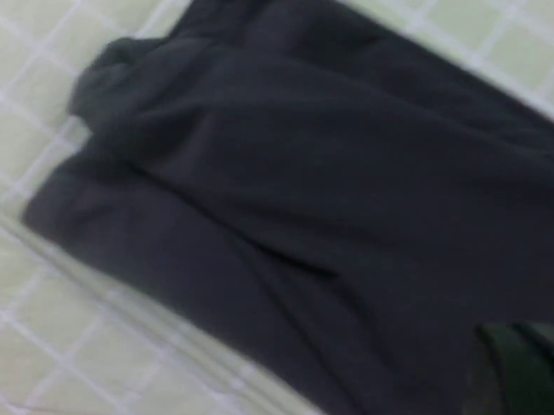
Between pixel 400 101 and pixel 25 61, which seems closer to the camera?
pixel 400 101

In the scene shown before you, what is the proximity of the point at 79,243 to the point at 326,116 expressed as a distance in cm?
17.2

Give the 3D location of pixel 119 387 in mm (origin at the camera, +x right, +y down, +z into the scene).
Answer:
(-97, 112, 399)

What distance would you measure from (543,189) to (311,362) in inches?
6.69

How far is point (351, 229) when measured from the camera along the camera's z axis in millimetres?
376

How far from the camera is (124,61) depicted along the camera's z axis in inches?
15.33

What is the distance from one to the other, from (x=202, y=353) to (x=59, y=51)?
0.220 m

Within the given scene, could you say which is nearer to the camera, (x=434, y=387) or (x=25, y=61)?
(x=434, y=387)

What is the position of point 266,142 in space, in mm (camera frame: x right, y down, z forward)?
(-6, -38, 373)

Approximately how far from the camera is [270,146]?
1.225 ft

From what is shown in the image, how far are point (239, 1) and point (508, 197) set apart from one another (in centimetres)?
20.9

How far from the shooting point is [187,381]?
400 millimetres

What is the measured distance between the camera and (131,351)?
402mm

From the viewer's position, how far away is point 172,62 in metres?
0.382

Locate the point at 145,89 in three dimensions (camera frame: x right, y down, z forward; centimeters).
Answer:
(-7.6, -6.8, 36.9)

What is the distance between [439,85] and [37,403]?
0.321m

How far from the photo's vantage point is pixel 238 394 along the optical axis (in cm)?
39.8

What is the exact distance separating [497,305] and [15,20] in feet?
1.178

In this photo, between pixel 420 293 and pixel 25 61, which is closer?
pixel 420 293

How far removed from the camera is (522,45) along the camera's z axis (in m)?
0.429

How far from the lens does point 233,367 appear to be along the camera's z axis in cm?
40.0
